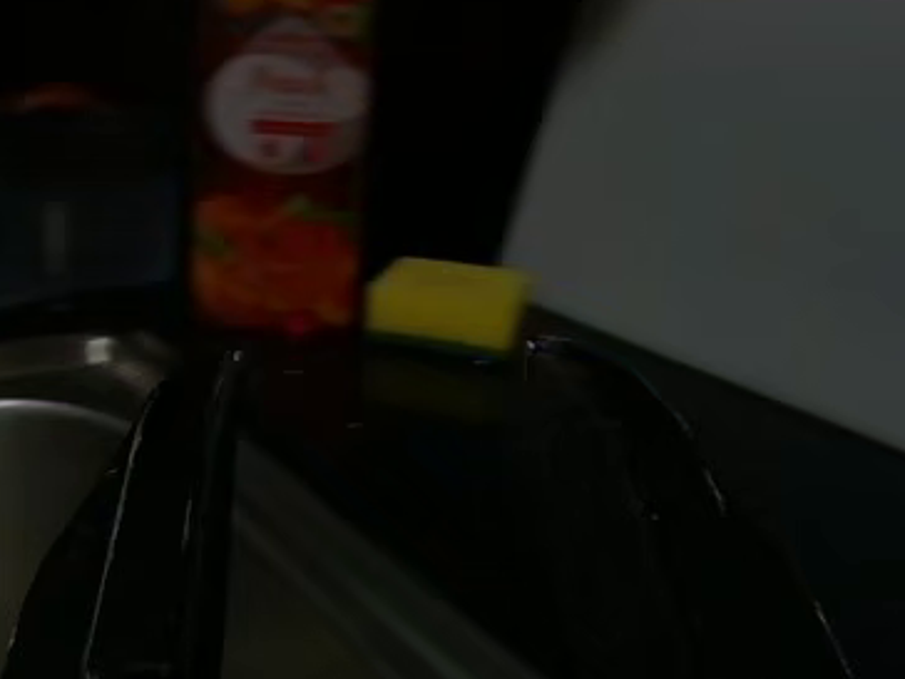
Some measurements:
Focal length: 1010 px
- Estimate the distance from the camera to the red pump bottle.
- about 19.2 in
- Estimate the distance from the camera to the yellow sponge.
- about 19.7 in
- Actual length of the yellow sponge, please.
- about 3.1 in
